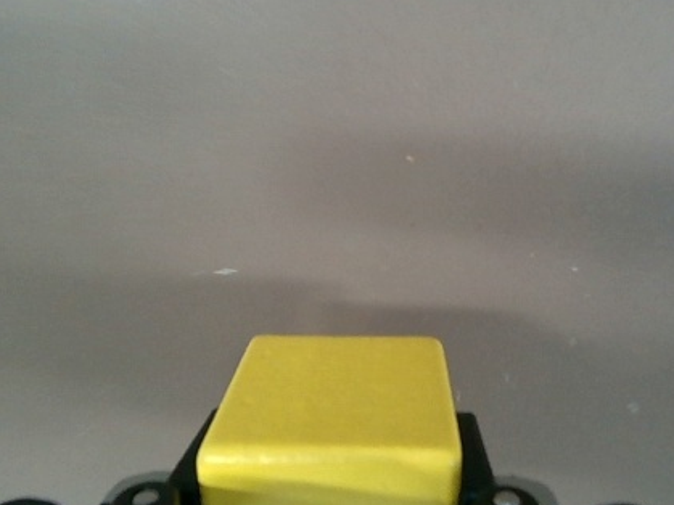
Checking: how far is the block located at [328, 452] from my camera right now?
about 122 mm
